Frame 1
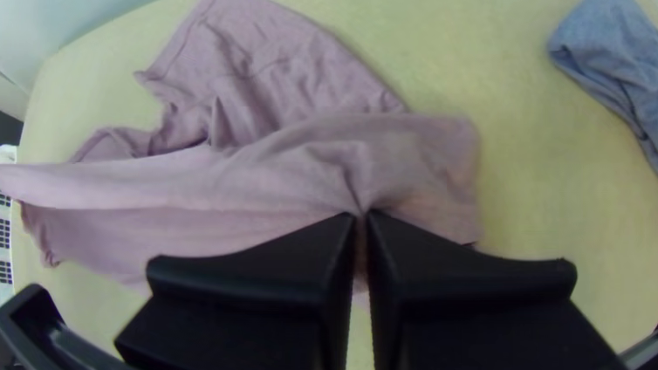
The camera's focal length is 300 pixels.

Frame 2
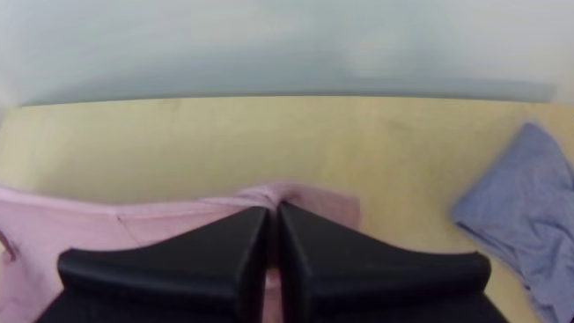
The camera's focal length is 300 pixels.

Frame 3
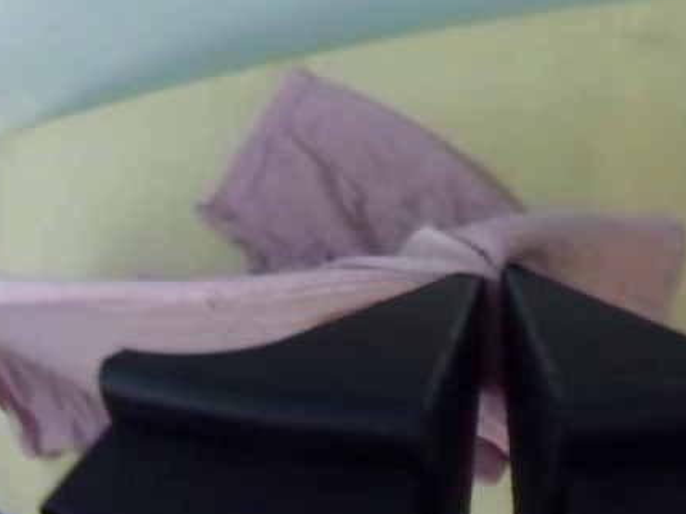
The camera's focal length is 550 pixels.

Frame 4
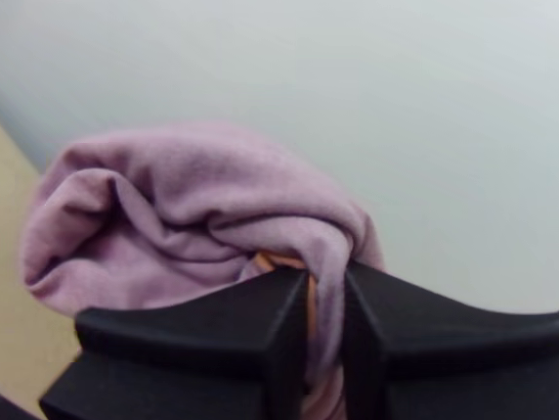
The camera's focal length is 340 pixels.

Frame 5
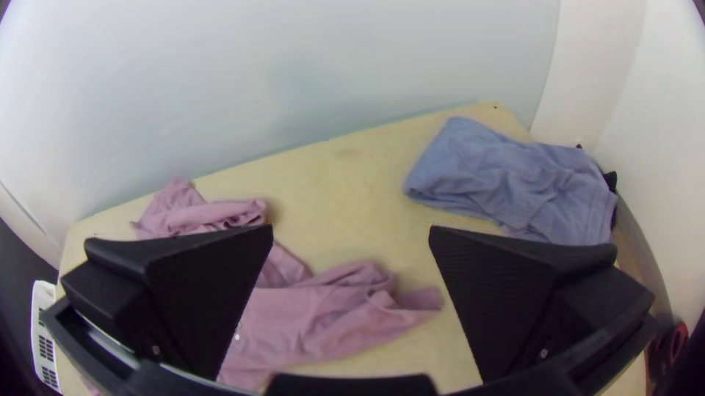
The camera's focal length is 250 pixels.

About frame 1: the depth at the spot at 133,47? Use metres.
0.314
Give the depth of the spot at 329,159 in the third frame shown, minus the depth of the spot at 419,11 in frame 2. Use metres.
0.135
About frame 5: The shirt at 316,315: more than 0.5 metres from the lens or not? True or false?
false
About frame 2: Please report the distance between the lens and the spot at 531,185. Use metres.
0.223
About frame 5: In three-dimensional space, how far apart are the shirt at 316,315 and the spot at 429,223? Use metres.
0.167
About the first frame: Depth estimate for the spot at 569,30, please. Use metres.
0.155
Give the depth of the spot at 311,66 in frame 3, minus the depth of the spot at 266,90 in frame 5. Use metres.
0.079
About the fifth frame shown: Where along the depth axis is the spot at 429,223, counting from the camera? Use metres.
0.288
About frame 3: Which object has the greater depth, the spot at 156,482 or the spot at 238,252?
spot at 238,252
